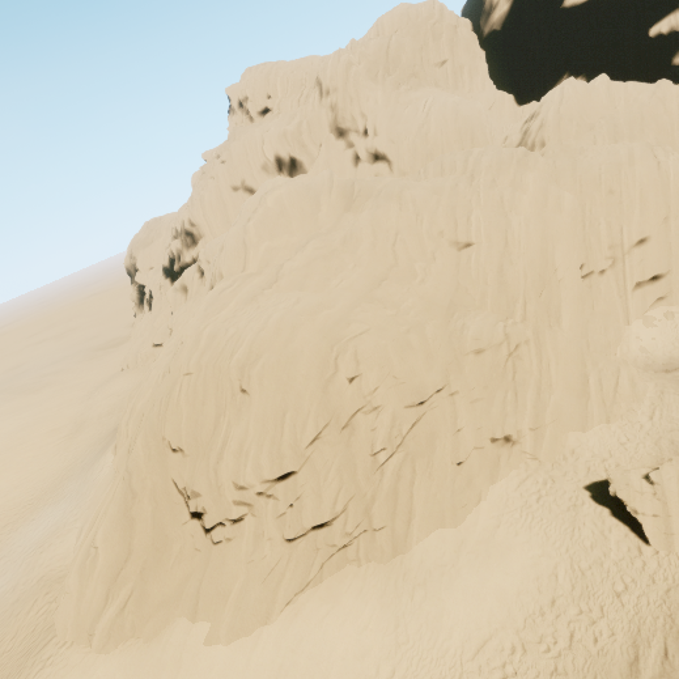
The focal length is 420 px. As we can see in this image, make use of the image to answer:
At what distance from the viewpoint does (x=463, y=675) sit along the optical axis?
552 inches

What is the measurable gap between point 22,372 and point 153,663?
77.6m

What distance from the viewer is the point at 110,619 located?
16.3 meters

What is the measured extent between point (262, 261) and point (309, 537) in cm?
1412

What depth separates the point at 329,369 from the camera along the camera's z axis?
16.8 m

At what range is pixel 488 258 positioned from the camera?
24180mm

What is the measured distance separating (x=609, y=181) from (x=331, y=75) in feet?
85.5

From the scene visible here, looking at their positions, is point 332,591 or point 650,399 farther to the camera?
point 650,399

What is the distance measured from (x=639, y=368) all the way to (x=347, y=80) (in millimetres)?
33200

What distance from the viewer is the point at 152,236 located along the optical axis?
217ft

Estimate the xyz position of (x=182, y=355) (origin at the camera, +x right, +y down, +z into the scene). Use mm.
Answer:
(-6949, 706, 18456)

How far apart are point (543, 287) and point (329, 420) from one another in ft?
50.6

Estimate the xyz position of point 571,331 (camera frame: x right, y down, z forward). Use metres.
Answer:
(13.73, -0.45, 24.94)

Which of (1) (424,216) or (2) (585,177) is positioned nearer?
(1) (424,216)

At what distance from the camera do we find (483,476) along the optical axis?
66.0ft

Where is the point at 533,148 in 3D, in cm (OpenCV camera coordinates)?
(1585, -1563, 3458)

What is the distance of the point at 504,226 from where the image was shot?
80.0 ft

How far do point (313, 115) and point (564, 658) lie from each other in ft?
140

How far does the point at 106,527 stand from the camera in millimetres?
17327

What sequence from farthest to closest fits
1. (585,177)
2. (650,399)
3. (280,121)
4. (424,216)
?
(280,121) → (585,177) → (424,216) → (650,399)

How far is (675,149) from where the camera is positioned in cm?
3269

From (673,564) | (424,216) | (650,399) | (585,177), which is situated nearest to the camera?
(673,564)

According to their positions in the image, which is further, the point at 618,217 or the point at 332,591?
the point at 618,217
